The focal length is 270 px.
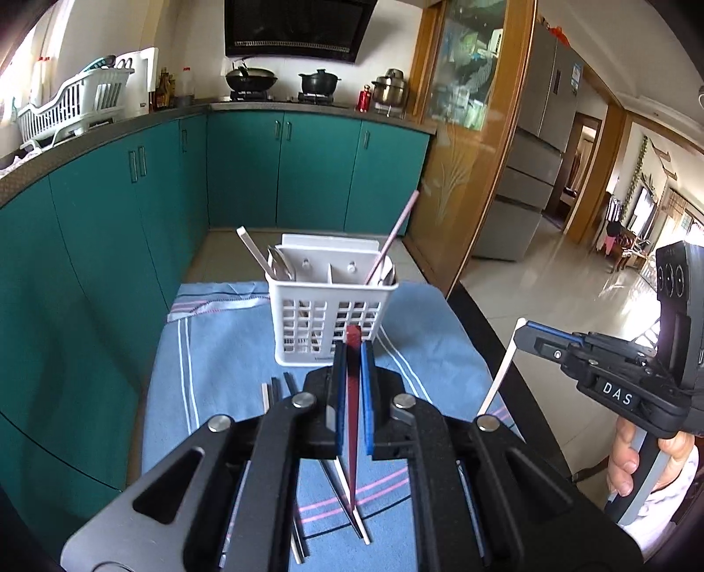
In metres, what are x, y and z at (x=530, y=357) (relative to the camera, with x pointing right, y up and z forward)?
(0.955, -0.418, 1.174)

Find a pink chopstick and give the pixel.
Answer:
[391, 237]

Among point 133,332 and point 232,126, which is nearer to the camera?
point 133,332

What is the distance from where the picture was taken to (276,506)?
40 mm

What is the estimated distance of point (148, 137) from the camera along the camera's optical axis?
1.961 ft

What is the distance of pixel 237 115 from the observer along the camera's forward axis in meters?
1.140

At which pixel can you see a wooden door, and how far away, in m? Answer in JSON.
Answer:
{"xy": [475, 132], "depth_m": 1.061}

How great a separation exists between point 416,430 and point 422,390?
13.37 inches

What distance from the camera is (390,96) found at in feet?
4.976

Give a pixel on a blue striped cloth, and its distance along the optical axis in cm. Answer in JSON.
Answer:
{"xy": [211, 352], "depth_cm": 35.3}

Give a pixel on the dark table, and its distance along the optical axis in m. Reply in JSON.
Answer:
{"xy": [493, 335], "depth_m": 1.234}

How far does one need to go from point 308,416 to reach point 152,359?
0.987 meters

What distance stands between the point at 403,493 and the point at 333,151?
4.952ft

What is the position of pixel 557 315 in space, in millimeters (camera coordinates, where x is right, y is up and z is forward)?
(1448, -257, 1497)

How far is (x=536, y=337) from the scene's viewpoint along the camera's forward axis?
15.6 centimetres

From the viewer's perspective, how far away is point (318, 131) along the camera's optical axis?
1.299 meters

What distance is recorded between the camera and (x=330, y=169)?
144.9cm

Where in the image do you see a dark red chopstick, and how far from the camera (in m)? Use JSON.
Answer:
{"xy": [352, 440], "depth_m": 0.147}

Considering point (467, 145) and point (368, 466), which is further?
point (467, 145)

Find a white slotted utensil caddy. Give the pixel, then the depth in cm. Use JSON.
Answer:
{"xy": [326, 317], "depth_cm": 31.6}

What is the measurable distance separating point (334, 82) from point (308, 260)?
59.90 inches

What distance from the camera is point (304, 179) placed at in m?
1.454

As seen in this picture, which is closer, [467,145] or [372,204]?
[467,145]
